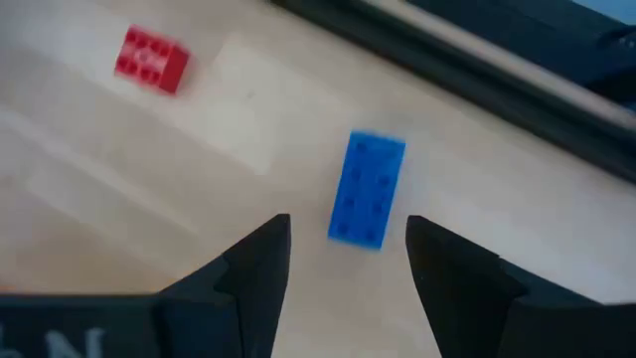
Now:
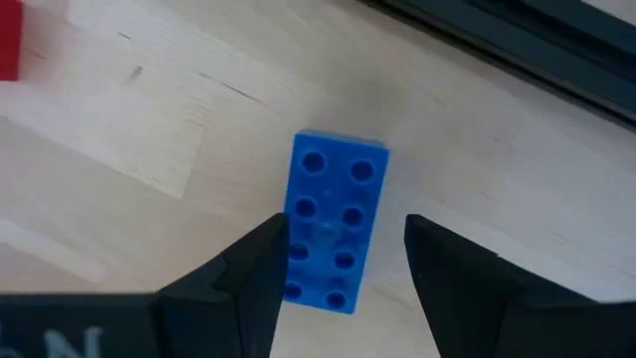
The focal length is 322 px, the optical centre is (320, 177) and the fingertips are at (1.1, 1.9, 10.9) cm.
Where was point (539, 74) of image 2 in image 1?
[498, 111]
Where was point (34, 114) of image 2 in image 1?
[180, 120]
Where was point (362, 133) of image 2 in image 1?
[390, 133]
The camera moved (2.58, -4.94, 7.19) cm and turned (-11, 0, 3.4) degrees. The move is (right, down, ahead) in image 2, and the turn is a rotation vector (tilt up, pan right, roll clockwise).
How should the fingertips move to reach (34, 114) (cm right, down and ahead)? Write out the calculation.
Match in image 1: (180, 120)
Lens distortion: small
With the camera's turn undone = (180, 120) rotated by (11, 0, -3.4) degrees = (167, 62)
Shift in x = 167 − 34 = 133 px
Pixels from centre = 167 − 320 = -153 px
Depth = (focal length × move right − pixels from centre × move ahead) / shift = (322 × 2.58 − (-153) × 7.19) / 133 = (830.76 − (-1100.07)) / 133 = 1930.83 / 133 = 14.5 cm
Right of the camera ≈ -13.1 cm
Down from the camera ≈ -2.9 cm
From the fingertips = (right, down, depth) − fingertips = (-13.1, -2.9, 14.5) − (1.1, 1.9, 10.9) = (-14.2, -4.8, 3.6) cm
Between the fingers? no
